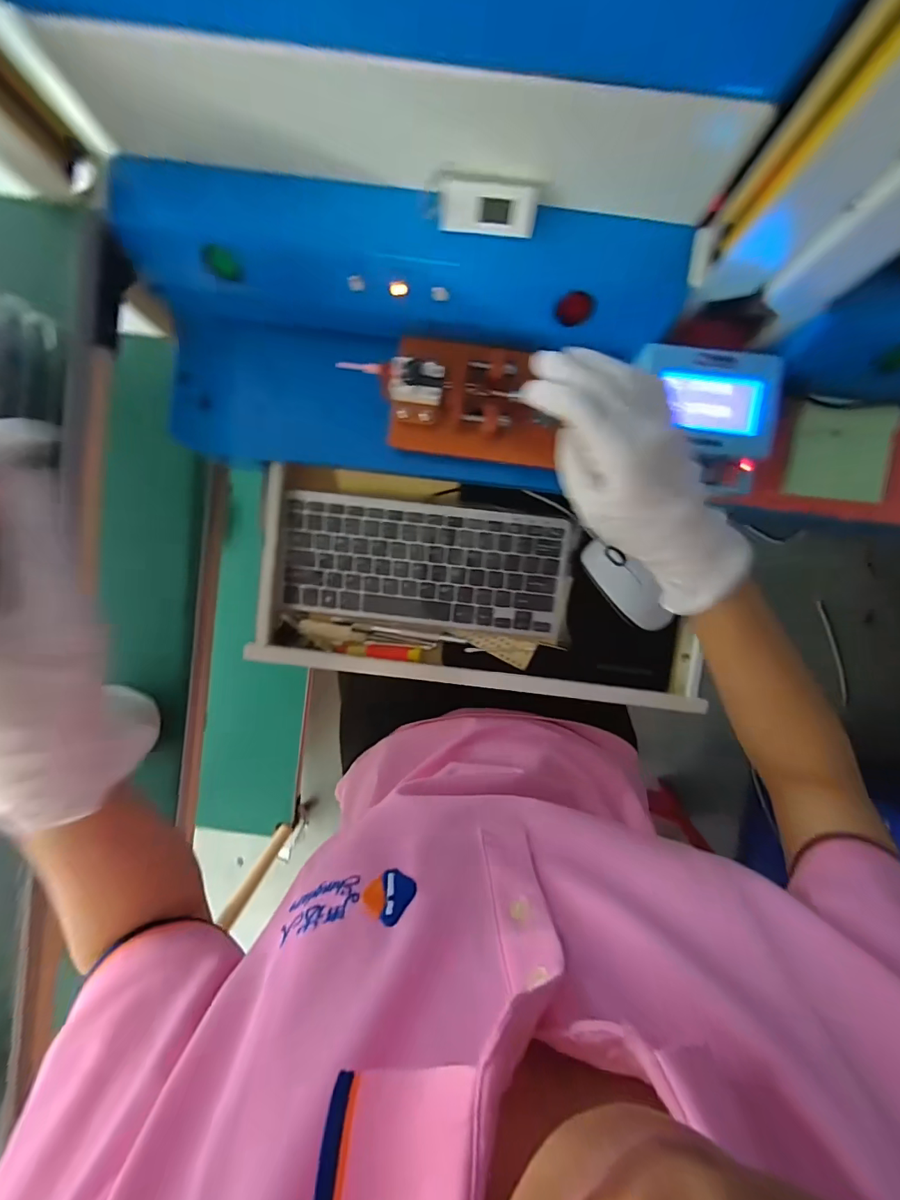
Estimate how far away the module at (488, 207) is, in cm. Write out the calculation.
Endpoints: (437, 202), (537, 212)
Real size ≈ 6.4 cm
Size in the image = √((537 - 437)² + (212 - 202)²) = 100 px
Focal length ≈ 450 px
Depth = focal length · real size / size in the image = 450 · 6.4 / 100 = 28.8 cm
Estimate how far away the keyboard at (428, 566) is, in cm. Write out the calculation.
Endpoints: (280, 552), (568, 581)
Real size ≈ 28.7 cm
Size in the image = √((568 - 280)² + (581 - 552)²) = 289 px
Depth = focal length · real size / size in the image = 450 · 28.7 / 289 = 44.7 cm
